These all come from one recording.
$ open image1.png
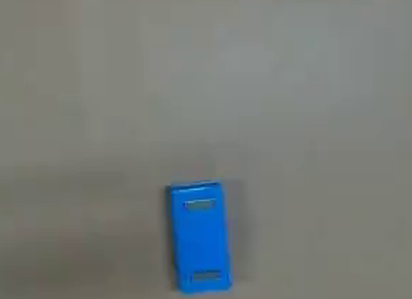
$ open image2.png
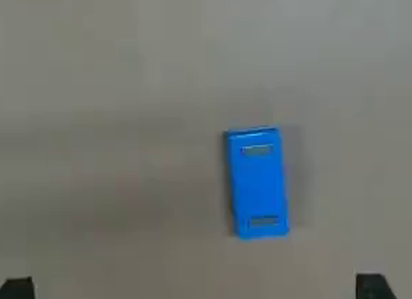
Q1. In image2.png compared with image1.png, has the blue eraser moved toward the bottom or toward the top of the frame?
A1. Toward the top

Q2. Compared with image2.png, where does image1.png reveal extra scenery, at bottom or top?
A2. Top

